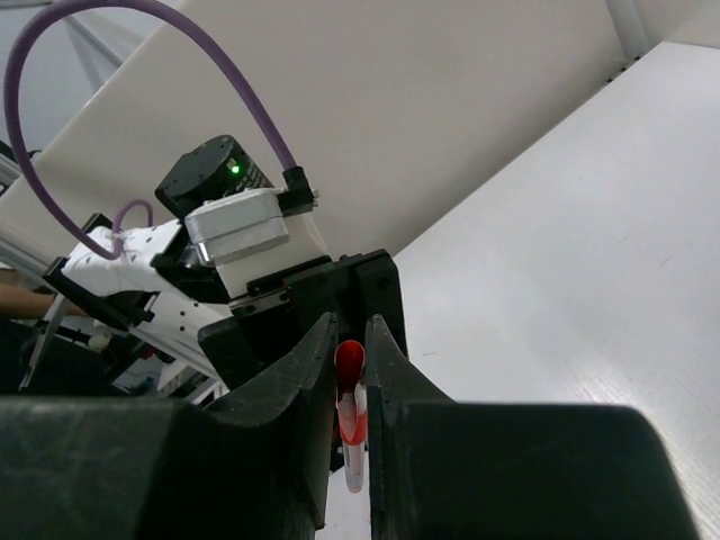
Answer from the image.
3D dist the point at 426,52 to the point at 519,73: 19 cm
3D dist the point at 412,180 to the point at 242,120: 33 cm
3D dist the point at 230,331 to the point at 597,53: 89 cm
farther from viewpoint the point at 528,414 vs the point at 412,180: the point at 412,180
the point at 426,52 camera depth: 75 cm
